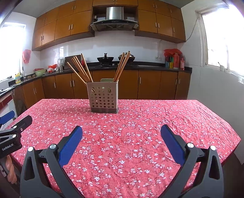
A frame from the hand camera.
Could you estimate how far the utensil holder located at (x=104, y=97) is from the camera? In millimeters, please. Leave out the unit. 394
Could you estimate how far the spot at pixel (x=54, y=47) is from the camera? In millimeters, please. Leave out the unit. 1634
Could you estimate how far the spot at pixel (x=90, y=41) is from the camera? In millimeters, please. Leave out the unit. 1699
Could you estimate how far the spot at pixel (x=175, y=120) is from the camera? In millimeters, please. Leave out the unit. 355
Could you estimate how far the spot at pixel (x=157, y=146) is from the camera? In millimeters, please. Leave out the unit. 235
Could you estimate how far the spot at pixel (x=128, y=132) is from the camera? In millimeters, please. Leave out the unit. 301
